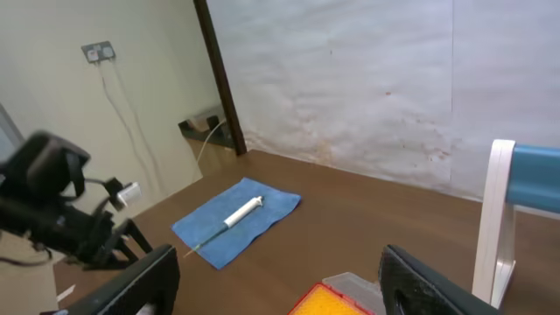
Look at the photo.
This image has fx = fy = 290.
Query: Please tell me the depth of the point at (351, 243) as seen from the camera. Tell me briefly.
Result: Around 63.3 cm.
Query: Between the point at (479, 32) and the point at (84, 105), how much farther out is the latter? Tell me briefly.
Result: By about 103.8 cm.
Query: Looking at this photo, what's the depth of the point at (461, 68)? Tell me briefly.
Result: 56.4 cm, roughly.
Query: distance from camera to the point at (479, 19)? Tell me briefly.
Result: That's 51.3 cm.
